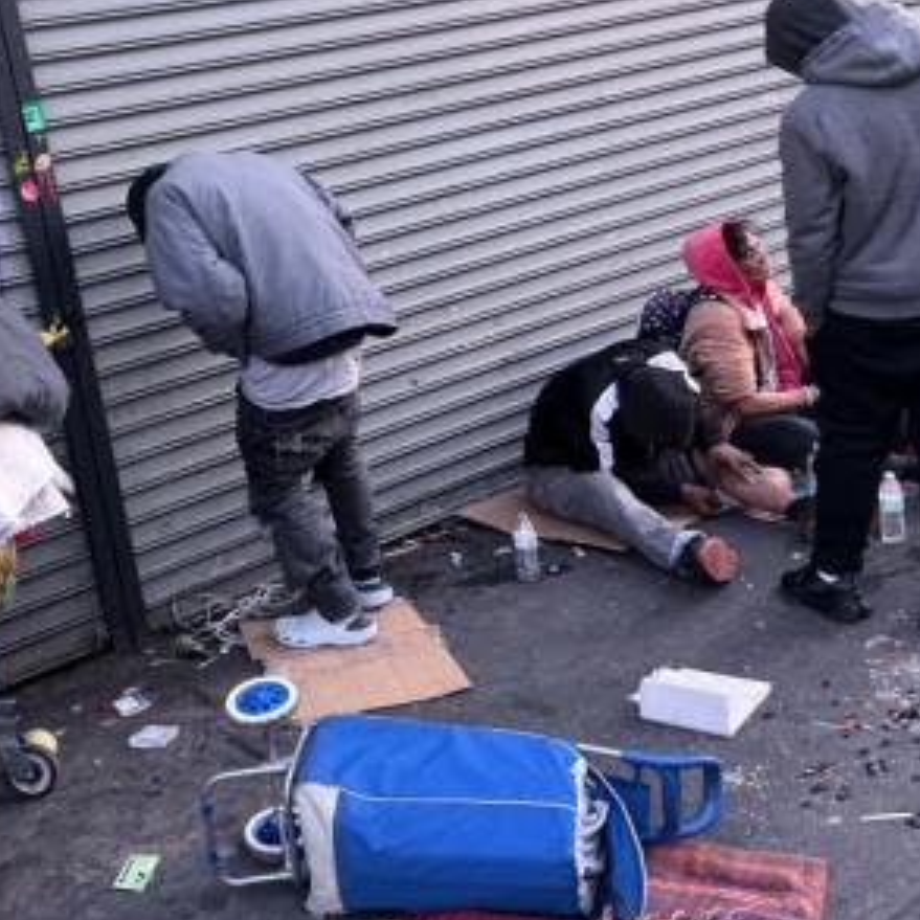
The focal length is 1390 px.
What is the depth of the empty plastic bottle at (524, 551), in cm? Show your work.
Endpoints: (524, 514), (528, 581)
Real size ≈ 24.7 cm
Size in the image = sqrt((528 - 524)^2 + (581 - 514)^2) = 67 px
Depth = focal length * real size / size in the image = 1390 * 24.7 / 67 = 512.4 cm
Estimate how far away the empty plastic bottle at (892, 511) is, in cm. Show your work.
Endpoints: (892, 471), (892, 544)
Real size ≈ 26.2 cm
Size in the image = 544 - 471 = 73 px
Depth = focal length * real size / size in the image = 1390 * 26.2 / 73 = 498.9 cm
